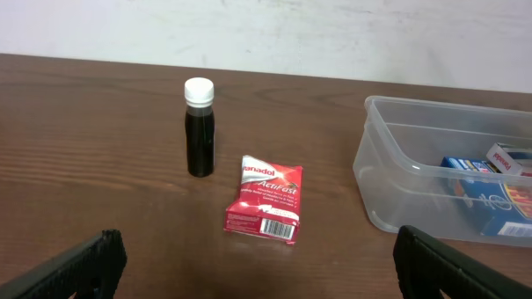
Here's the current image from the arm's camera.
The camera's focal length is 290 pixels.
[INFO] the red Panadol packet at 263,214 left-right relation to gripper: Right
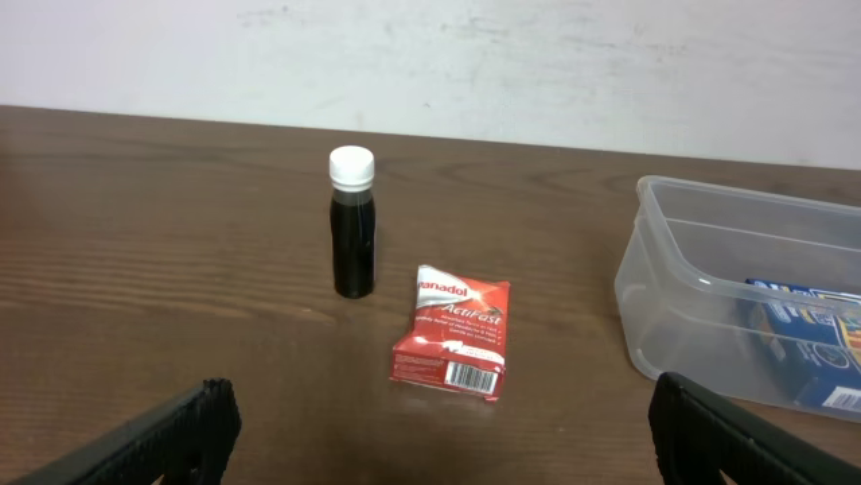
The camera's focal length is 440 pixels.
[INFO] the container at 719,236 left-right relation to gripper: Right
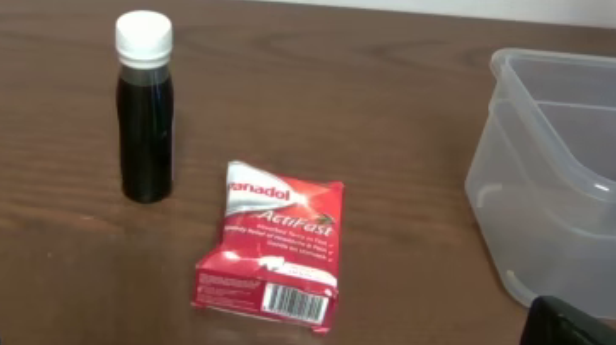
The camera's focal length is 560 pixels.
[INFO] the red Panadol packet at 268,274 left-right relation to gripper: Right
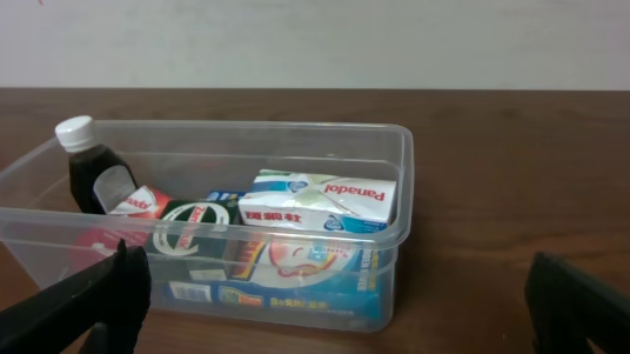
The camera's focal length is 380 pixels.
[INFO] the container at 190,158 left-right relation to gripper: Left
